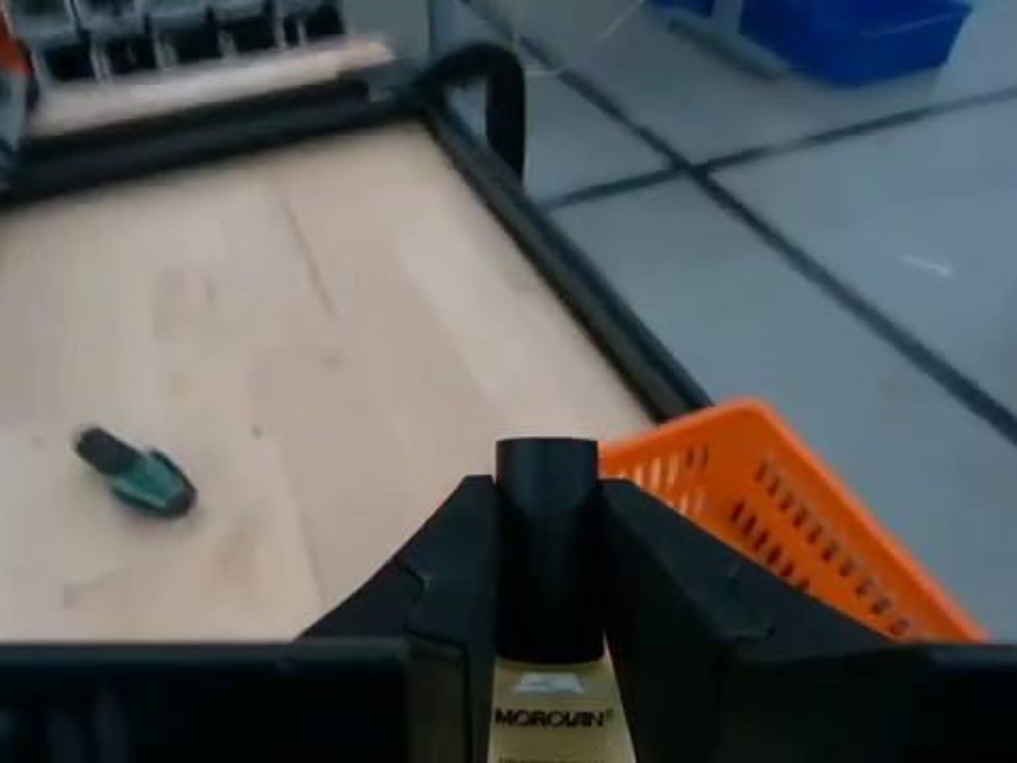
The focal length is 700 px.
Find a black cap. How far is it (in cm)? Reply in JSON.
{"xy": [547, 467], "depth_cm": 9.5}
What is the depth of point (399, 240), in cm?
42.4
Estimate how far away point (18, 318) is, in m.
0.383
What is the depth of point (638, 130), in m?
2.394
